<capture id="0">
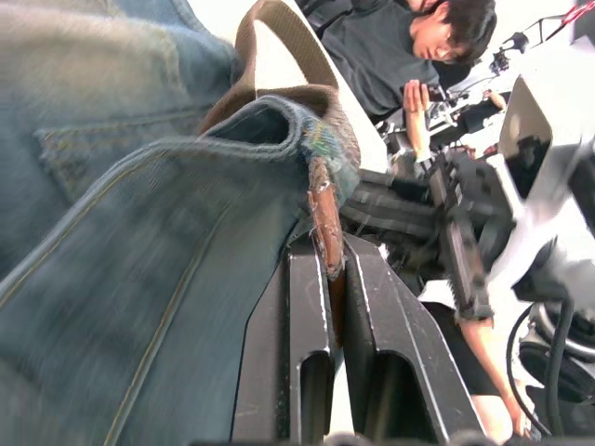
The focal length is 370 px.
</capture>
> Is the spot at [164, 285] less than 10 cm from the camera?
no
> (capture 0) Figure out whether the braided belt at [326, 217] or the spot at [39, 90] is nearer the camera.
braided belt at [326, 217]
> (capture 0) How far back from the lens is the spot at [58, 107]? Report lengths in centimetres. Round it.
14
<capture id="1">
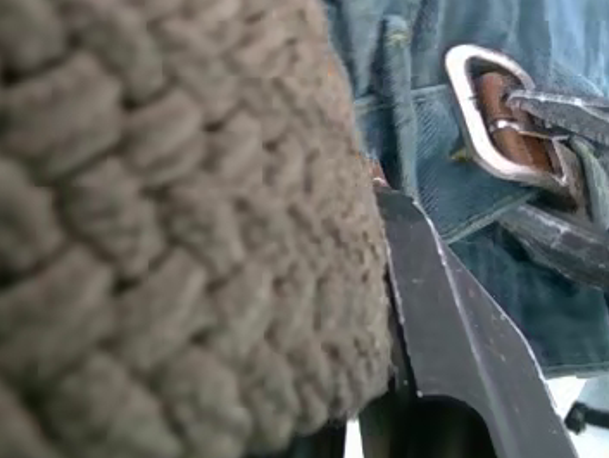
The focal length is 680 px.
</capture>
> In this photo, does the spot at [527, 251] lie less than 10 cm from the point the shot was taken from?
no
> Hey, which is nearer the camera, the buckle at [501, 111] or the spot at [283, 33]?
spot at [283, 33]
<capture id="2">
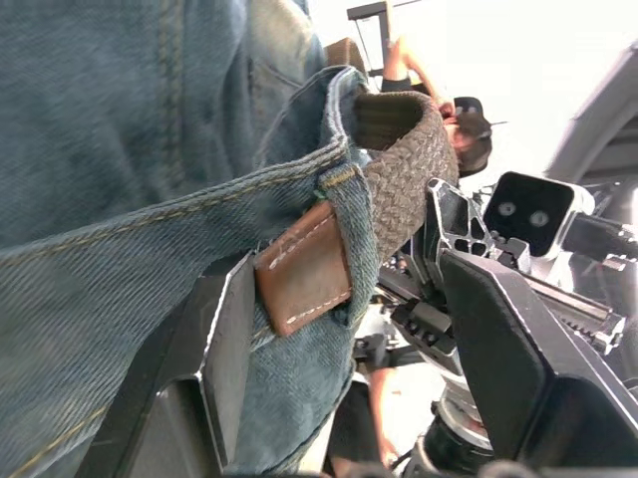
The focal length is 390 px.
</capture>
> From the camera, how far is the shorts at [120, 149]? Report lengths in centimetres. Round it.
11
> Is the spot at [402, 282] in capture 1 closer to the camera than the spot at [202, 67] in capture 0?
yes
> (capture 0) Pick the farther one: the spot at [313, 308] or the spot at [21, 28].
spot at [21, 28]
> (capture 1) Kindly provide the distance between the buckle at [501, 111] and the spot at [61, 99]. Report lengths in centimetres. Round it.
16
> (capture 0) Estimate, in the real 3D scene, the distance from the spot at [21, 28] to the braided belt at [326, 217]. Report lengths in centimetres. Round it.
14
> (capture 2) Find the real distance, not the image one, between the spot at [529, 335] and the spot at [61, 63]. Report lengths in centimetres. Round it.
12
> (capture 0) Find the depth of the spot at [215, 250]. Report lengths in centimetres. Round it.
15
